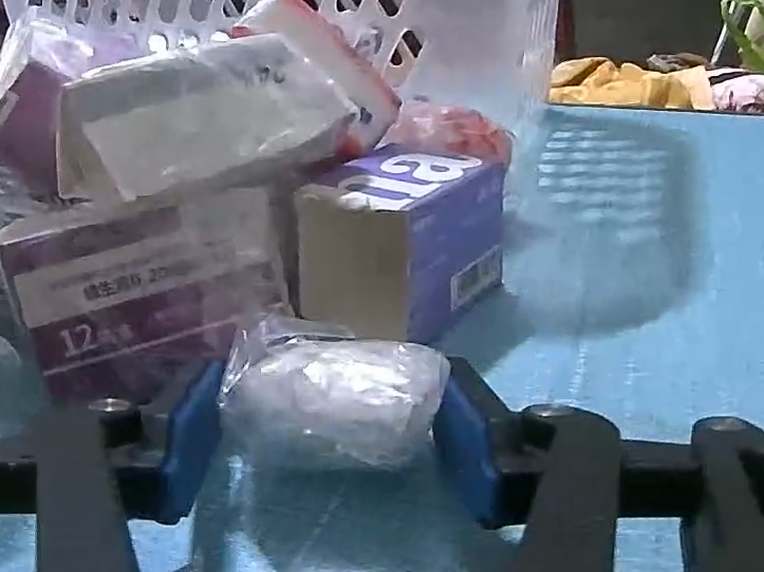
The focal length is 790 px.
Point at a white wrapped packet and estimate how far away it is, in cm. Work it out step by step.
Pixel: (334, 396)
Edge pixels: (223, 380), (431, 425)
Size in the image = √((431 − 223)² + (425 − 380)²) = 213 px
Actual size ≈ 3.5 cm
Depth = focal length × actual size ÷ size in the image = 790 × 3.5 ÷ 213 = 13.0 cm
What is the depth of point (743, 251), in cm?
23.0
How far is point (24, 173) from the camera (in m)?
0.174
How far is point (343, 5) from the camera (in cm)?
28.4
